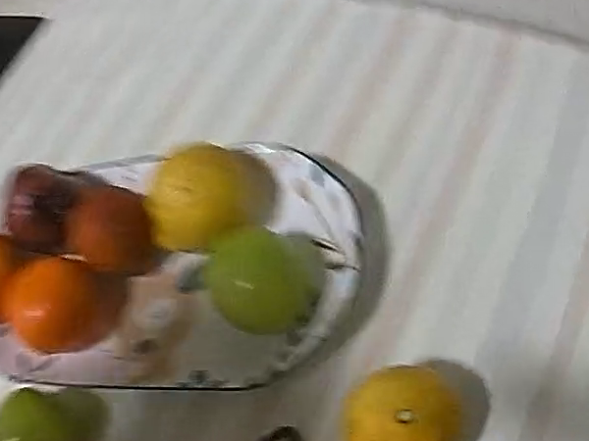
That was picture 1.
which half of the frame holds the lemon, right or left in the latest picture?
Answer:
right
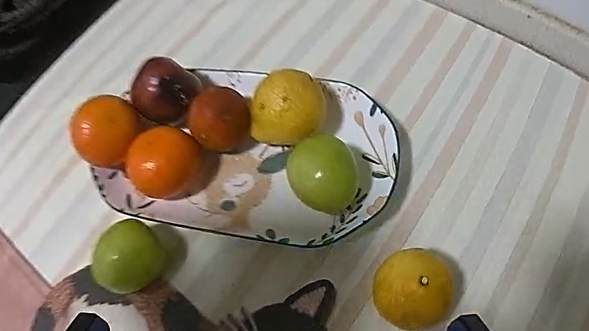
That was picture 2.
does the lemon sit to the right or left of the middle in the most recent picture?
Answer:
right
